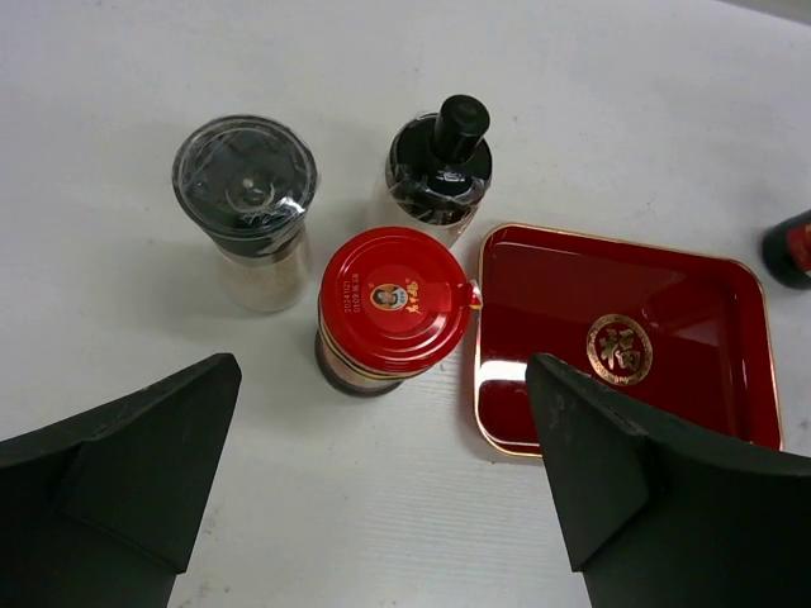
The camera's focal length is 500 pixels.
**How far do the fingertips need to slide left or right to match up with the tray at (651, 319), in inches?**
right: 8.1

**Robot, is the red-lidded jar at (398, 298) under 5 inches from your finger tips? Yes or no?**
Yes

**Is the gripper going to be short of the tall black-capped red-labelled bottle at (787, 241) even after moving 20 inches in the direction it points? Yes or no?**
No

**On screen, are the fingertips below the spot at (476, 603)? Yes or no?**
No

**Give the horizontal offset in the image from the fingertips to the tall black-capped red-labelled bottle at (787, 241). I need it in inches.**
right: 12.9

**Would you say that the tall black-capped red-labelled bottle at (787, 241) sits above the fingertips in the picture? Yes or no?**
Yes

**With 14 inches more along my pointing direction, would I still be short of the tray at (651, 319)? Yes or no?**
No

